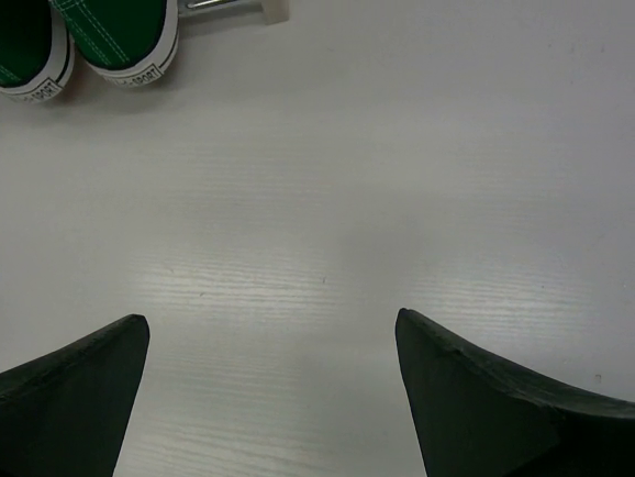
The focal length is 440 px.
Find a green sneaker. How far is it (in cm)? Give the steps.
Pixel: (127, 41)
Edge pixels: (76, 43), (177, 43)
Size in the image = 177 - 76 = 101 px
Physical size ≈ 6.4 cm
Distance = focal length * physical size / size in the image = 440 * 6.4 / 101 = 27.9 cm
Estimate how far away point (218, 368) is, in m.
0.292
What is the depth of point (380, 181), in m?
0.285
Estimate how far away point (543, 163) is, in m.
0.263
